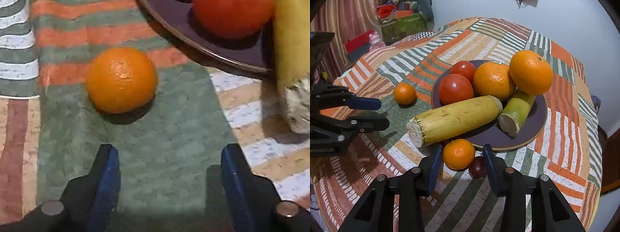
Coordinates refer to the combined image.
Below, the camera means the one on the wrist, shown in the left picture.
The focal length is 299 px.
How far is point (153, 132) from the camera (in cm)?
15.4
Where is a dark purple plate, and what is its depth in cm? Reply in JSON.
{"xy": [165, 11], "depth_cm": 19.0}
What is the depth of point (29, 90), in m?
0.163
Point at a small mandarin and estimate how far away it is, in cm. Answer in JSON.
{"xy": [122, 79], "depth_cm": 13.8}
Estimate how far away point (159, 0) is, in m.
0.194
